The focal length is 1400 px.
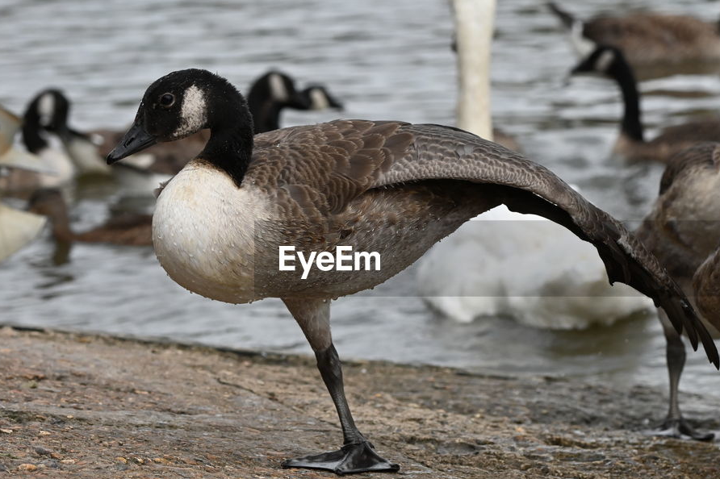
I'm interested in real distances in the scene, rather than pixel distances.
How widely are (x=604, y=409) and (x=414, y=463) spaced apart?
2.16 meters

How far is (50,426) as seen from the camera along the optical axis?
5.97m

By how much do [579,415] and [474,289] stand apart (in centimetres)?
262

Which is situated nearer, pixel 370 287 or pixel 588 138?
pixel 370 287

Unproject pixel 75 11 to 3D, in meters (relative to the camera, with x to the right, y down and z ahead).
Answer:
(-5.11, -4.10, 25.44)

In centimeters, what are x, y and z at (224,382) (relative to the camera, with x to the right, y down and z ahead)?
(-76, 80, 786)

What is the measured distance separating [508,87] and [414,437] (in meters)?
12.9

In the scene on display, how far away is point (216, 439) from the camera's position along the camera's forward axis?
6.28m

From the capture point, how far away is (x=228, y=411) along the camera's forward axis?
23.4 feet

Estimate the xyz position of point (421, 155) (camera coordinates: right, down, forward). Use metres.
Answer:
(0.25, -0.35, 5.74)

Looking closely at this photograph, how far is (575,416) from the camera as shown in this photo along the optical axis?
791 cm

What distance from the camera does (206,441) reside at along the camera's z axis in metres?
6.19

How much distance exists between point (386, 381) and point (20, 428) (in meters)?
3.11

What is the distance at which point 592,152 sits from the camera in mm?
16507

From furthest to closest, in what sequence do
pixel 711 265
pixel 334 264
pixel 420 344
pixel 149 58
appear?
pixel 149 58 → pixel 420 344 → pixel 711 265 → pixel 334 264

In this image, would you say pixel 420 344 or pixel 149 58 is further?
pixel 149 58

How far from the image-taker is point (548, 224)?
1003 centimetres

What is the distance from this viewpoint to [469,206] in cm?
609

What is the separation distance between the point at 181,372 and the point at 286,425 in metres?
1.19

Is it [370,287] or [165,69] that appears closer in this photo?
[370,287]

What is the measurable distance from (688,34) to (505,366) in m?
13.0

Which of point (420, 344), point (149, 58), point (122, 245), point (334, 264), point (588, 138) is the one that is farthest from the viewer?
point (149, 58)

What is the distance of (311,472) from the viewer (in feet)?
19.1
